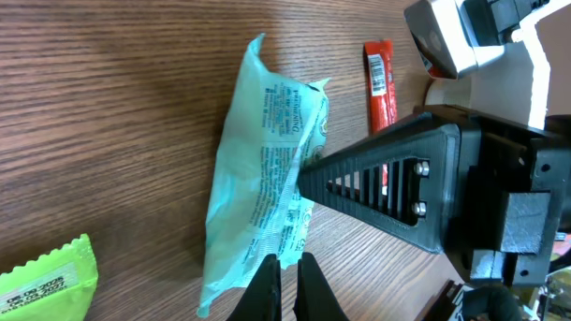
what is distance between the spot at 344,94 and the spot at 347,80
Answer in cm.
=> The distance of the spot at 344,94 from the spot at 347,80 is about 1.1 cm.
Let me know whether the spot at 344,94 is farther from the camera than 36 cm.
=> Nope
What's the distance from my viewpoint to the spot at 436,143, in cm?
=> The spot at 436,143 is at a depth of 13.5 cm.
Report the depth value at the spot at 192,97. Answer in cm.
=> The camera sees the spot at 192,97 at a depth of 15.1 cm.
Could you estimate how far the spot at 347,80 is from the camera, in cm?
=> From the lens, the spot at 347,80 is about 23.3 cm away.
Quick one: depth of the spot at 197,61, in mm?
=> Measured from the camera, the spot at 197,61 is 150 mm away.
